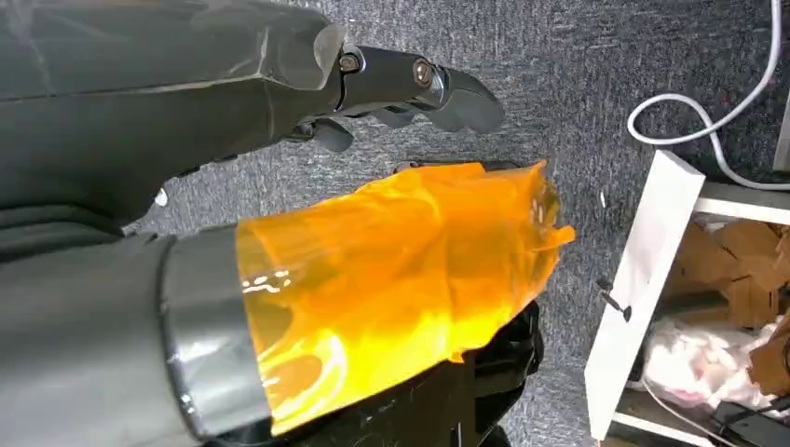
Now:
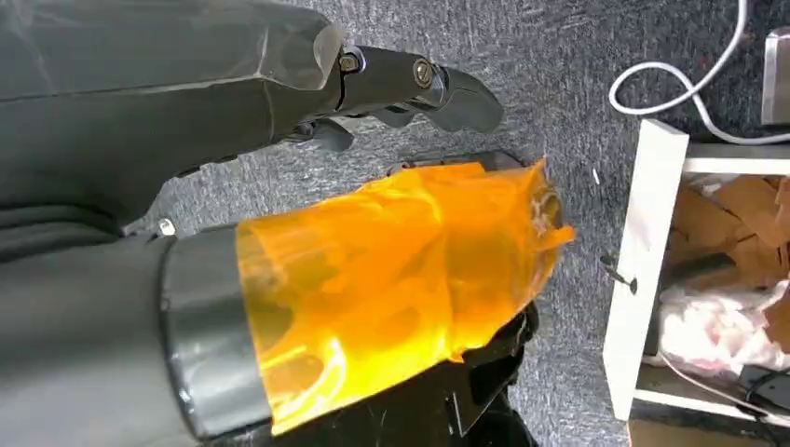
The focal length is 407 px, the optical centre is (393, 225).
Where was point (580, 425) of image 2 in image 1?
[553, 436]
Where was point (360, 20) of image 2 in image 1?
[385, 10]
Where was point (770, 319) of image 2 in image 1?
[754, 361]
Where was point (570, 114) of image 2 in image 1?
[586, 134]
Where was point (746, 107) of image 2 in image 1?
[760, 151]
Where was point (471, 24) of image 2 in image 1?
[499, 31]
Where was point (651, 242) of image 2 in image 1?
[652, 272]
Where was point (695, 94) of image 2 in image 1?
[713, 132]
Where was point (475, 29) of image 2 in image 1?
[502, 36]
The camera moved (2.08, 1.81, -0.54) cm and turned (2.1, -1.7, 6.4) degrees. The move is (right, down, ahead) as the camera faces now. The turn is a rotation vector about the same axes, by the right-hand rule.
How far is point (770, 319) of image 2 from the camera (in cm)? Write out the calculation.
Match in image 1: (754, 361)
Lens distortion: small
Corrected for the turn = (754, 361) rotated by (-2.1, 1.7, -6.4) degrees = (795, 338)
Shift in x = 795 - 770 = 25 px
Pixels from centre = 795 - 393 = 402 px
Depth = (focal length · move right - pixels from centre · move ahead) / shift = (407 · 2.08 - 402 · (-0.54)) / 25 = (846.56 - (-217.08)) / 25 = 1063.64 / 25 = 42.5 cm
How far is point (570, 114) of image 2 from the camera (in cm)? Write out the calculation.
Match in image 1: (586, 134)
Lens distortion: small
Corrected for the turn = (586, 134) rotated by (-2.1, 1.7, -6.4) degrees = (589, 127)
Shift in x = 589 - 570 = 19 px
Pixels from centre = 589 - 393 = 196 px
Depth = (focal length · move right - pixels from centre · move ahead) / shift = (407 · 2.08 - 196 · (-0.54)) / 19 = (846.56 - (-105.84)) / 19 = 952.4 / 19 = 50.1 cm
